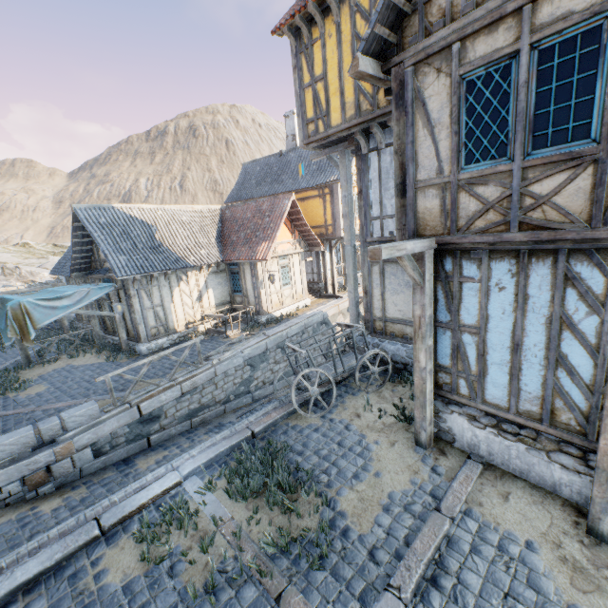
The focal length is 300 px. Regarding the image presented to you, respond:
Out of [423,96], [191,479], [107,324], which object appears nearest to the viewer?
[423,96]

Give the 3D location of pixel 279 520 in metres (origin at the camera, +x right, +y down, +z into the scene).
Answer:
(-0.39, 3.46, 4.87)

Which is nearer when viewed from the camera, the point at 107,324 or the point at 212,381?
the point at 212,381

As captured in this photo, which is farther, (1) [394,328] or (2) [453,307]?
(1) [394,328]

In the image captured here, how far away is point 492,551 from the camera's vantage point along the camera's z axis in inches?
162

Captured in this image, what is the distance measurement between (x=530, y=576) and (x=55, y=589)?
6282 millimetres

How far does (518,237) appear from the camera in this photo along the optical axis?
4316 mm

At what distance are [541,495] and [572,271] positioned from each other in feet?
11.7

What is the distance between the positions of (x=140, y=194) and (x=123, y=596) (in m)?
86.3

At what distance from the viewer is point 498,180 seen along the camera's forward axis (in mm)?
4395

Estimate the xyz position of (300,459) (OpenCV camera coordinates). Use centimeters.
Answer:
(-7, 313, 613)

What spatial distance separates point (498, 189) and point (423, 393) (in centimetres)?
368

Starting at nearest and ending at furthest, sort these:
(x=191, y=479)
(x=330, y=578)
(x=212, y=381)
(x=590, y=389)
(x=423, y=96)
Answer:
(x=330, y=578), (x=590, y=389), (x=423, y=96), (x=191, y=479), (x=212, y=381)

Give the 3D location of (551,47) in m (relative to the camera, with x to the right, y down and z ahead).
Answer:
(2.99, -3.11, 3.68)

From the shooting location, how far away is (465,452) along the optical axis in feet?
19.3

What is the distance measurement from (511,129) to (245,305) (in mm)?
13845

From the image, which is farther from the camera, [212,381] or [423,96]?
[212,381]

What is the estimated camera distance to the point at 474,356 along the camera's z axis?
5.42m

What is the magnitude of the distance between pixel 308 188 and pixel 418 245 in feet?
48.2

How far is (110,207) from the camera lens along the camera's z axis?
13688 millimetres

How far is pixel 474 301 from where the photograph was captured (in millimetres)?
5211

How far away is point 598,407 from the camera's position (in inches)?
165

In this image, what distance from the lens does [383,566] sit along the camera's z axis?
4.06m
